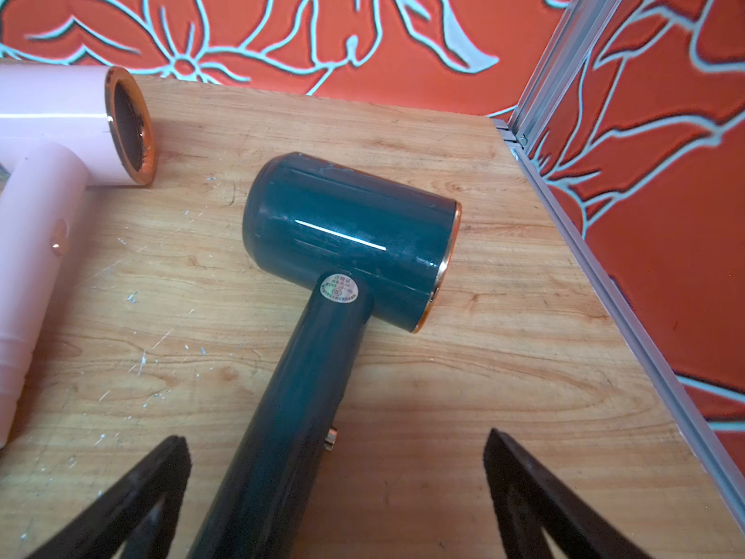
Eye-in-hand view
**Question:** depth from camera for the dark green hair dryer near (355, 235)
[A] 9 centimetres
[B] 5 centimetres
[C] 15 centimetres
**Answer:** [C] 15 centimetres

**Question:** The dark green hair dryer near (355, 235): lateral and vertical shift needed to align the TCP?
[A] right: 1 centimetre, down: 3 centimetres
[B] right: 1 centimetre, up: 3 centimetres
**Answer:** [B] right: 1 centimetre, up: 3 centimetres

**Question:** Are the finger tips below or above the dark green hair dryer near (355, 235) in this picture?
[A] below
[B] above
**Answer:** [A] below

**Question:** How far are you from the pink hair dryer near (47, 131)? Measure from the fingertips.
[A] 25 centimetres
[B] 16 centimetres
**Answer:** [A] 25 centimetres

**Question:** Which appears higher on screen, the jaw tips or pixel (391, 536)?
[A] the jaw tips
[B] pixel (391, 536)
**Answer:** [A] the jaw tips

